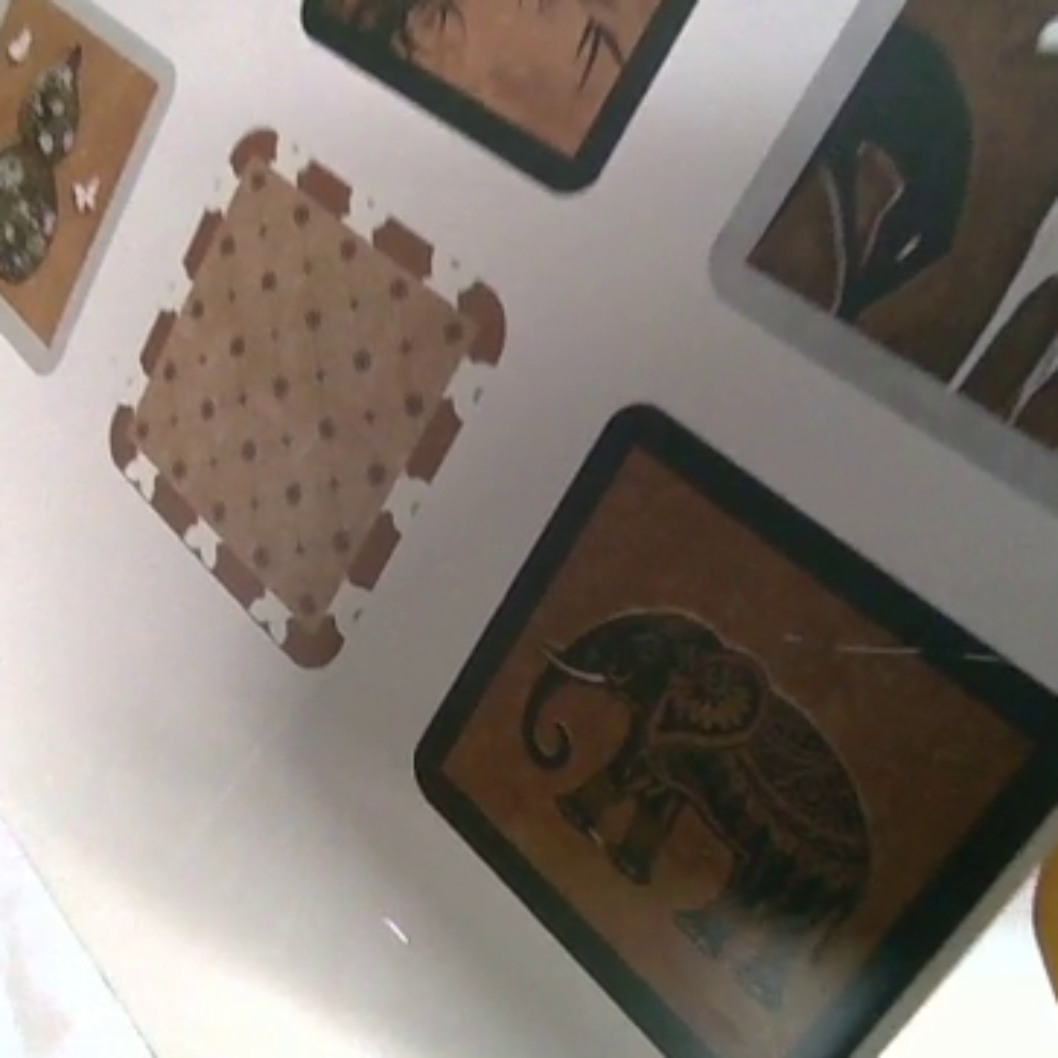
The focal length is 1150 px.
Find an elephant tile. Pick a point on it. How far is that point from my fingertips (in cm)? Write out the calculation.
Where the fingertips would meet: pixel (492, 865), depth ≈ 9.3 cm
Elephant tile: pixel (747, 770), depth ≈ 8.1 cm
Forward = object depth - fingertip depth = 8.1 - 9.3 = -1.2 cm
Right of the fingertips ≈ 1.8 cm
Down from the fingertips ≈ -1.1 cm
Distance = √(forward² + right² + down²) = √((-1.2)² + 1.8² + (-1.1)²) = 2.4 cm
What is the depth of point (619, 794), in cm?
8.6
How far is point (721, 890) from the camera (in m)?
0.081
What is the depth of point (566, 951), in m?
0.088
